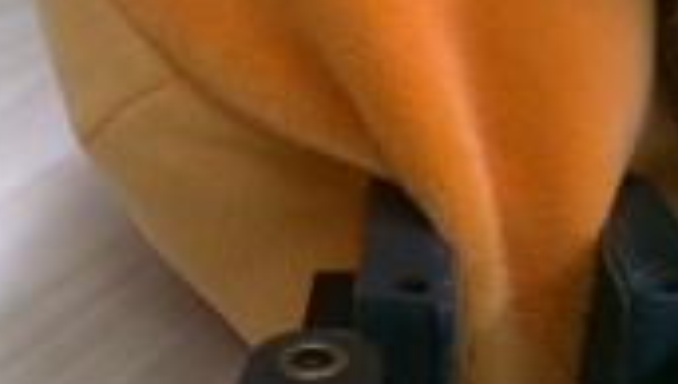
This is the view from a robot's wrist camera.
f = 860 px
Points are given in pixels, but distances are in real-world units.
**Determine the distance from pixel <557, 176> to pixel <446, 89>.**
0.6 inches

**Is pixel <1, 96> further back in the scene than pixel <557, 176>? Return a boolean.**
True

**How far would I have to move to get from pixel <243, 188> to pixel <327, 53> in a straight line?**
0.8 inches

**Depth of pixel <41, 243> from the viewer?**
6.4 inches

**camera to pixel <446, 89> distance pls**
3.3 inches

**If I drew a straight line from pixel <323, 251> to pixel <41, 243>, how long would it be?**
2.9 inches

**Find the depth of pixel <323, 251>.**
4.4 inches

